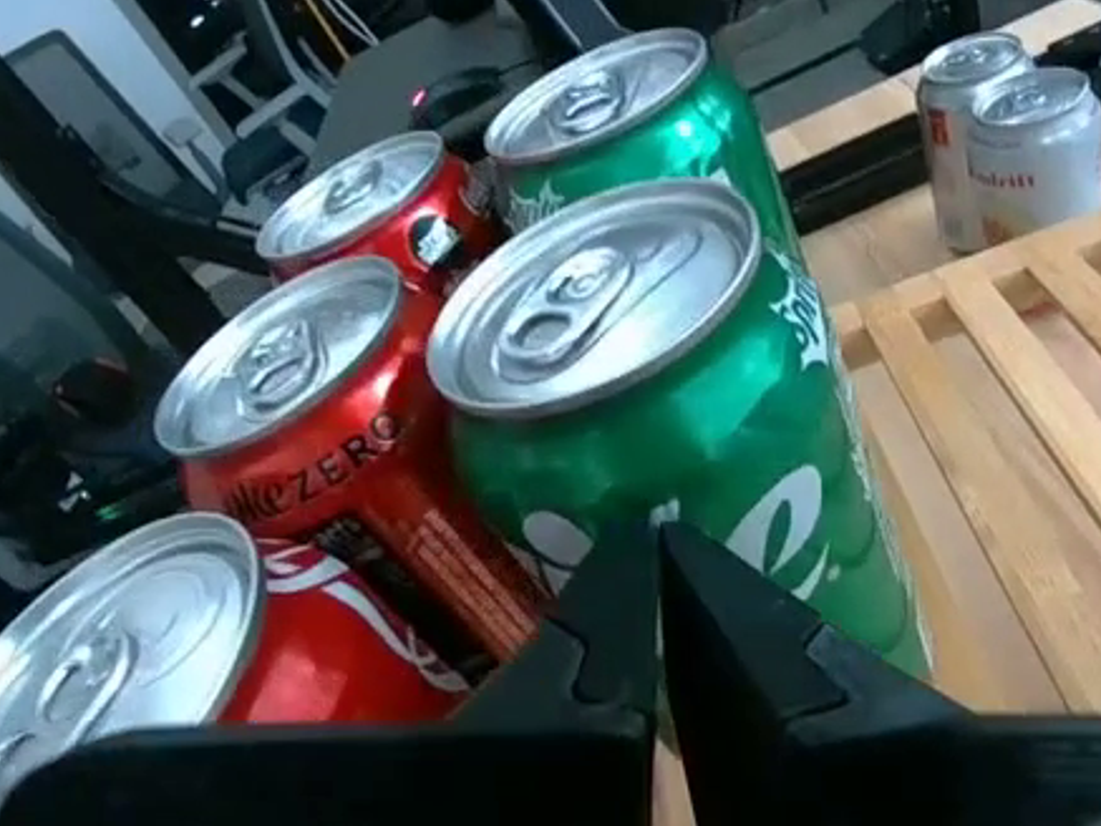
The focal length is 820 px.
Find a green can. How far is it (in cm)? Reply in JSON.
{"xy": [638, 371], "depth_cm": 10.7}
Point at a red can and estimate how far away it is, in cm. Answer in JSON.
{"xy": [396, 205], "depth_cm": 19.0}
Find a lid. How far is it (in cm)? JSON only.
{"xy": [117, 658], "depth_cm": 10.5}
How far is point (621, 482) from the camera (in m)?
0.110
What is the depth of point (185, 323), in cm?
60.0
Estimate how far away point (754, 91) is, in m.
2.760
